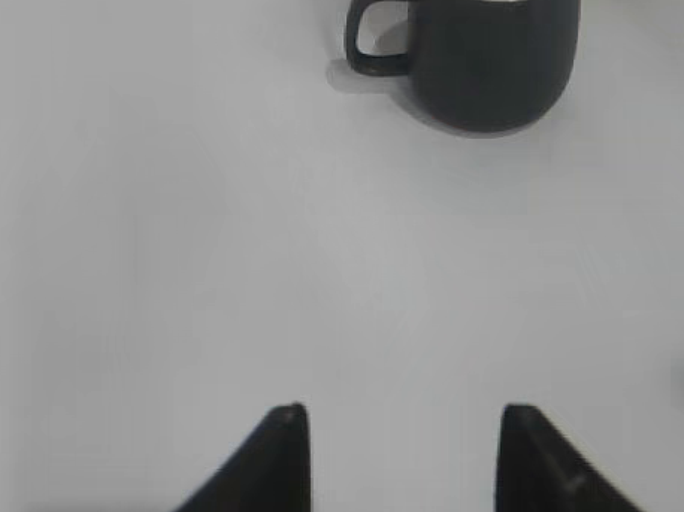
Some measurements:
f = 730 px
Prompt: Please find the distance between the gray cup and the gripper's fingertips. Round it. Tell me briefly.
Response: 27 centimeters in a straight line.

